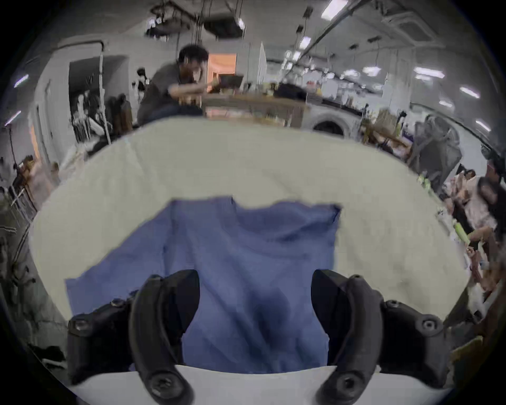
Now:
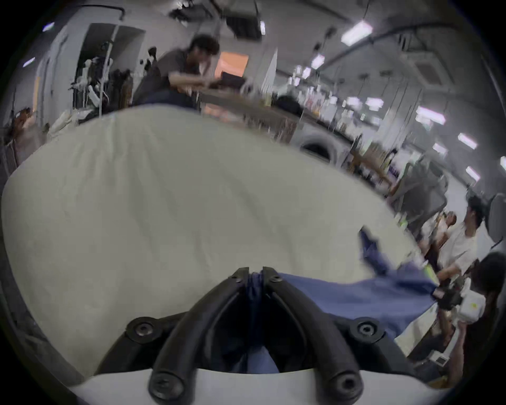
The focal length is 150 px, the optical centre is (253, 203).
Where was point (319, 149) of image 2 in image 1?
[330, 126]
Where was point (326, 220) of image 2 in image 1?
[361, 196]
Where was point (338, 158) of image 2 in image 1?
[351, 132]
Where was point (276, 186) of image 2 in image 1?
[306, 171]
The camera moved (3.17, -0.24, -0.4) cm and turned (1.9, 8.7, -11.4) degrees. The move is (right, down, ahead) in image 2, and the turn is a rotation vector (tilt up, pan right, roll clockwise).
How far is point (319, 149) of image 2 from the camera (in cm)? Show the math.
In image 1: (330, 126)
Lens distortion: too large to triangulate
Depth ≈ 128.7 cm
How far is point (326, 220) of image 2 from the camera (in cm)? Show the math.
In image 1: (361, 196)
Lens distortion: too large to triangulate
Depth ≈ 37.3 cm
